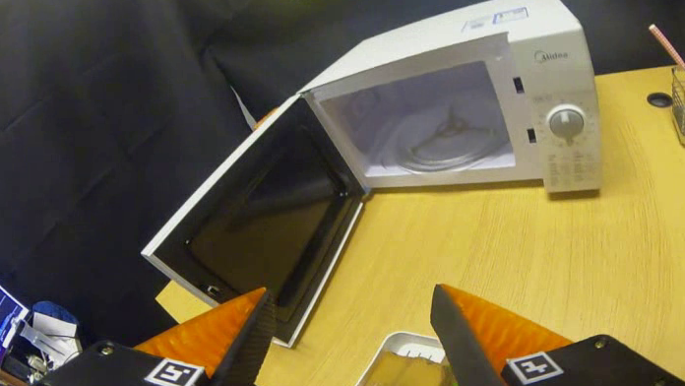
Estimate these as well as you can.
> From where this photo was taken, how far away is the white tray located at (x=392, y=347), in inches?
12 inches
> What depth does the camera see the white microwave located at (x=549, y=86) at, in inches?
10 inches
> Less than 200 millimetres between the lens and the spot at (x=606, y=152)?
no
